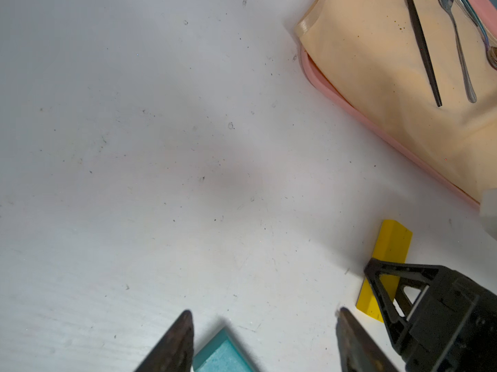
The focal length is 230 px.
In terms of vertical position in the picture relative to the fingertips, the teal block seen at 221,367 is further down.
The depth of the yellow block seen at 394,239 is 23 cm.
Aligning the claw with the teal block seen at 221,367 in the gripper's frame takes 3 cm to the left and 10 cm down.
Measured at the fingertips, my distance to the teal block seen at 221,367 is 11 cm.
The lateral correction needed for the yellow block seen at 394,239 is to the right.
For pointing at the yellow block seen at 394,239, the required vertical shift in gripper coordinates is down.
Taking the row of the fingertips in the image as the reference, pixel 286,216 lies above it.
